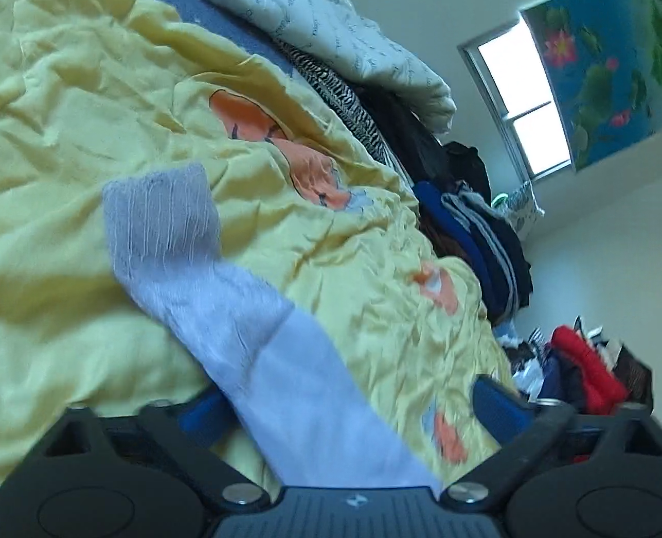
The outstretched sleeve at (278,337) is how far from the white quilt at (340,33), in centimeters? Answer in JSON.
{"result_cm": 64.7}
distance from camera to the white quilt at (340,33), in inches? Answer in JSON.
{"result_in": 24.5}
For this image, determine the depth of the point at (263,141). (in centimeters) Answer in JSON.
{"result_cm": 29.9}
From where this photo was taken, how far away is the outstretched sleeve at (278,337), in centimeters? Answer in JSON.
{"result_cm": 17.7}
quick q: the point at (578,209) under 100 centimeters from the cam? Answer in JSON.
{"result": false}
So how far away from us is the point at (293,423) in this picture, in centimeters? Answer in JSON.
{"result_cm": 15.8}
